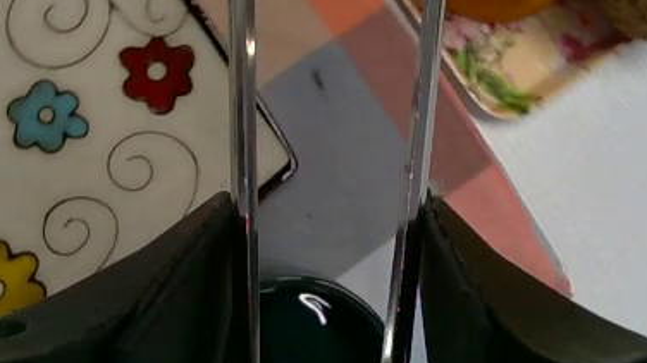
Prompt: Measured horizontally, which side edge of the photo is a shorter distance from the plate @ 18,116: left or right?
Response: Left

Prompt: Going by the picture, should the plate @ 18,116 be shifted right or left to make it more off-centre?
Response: Left

